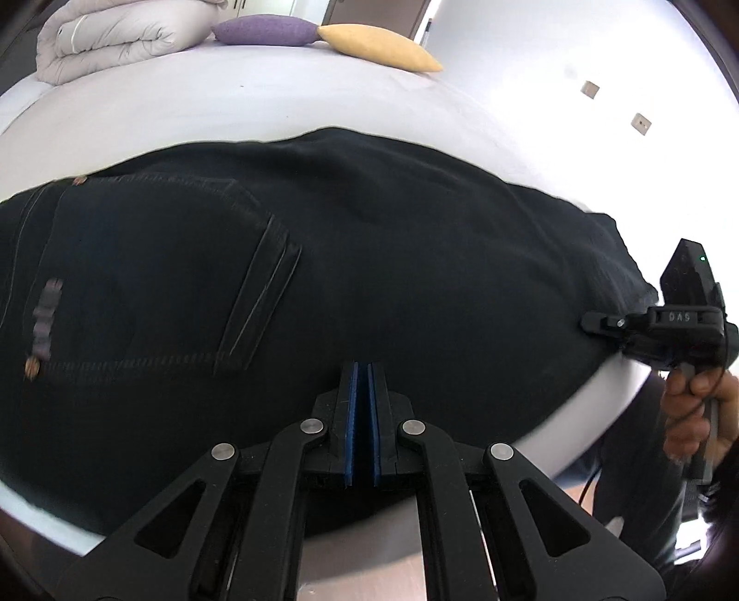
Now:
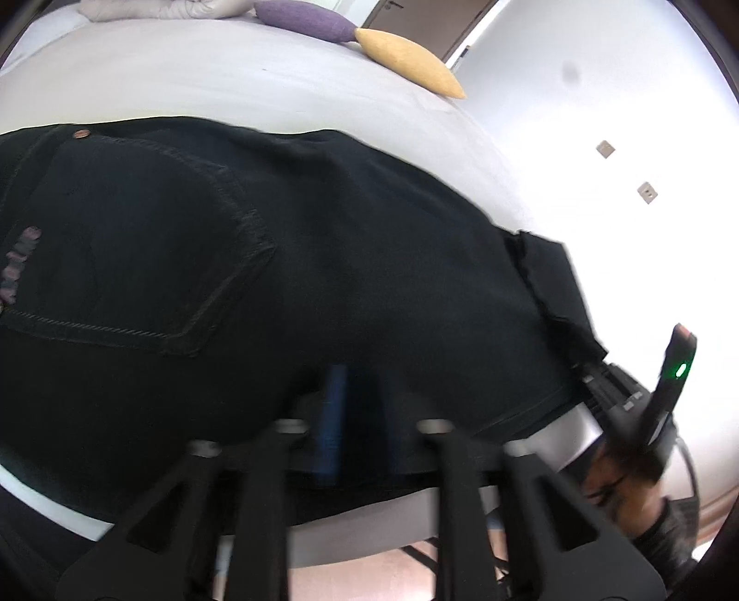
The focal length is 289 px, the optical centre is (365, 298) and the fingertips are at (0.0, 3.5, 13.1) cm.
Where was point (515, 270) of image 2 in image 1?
[535, 227]
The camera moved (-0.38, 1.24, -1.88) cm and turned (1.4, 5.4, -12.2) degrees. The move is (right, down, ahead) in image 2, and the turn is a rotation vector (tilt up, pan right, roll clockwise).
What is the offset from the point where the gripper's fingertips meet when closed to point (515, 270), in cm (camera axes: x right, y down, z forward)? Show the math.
In image 1: (535, 227)
Lens distortion: too large to triangulate
Depth by eye ≈ 23.4 cm
Right of the camera ≈ 13.5 cm
Down from the camera ≈ -2.5 cm
Offset = (right, down, depth) - fingertips = (13.5, -2.5, 23.4) - (0.0, 3.5, 13.1) = (13.5, -6.0, 10.3) cm
Between the fingers? no
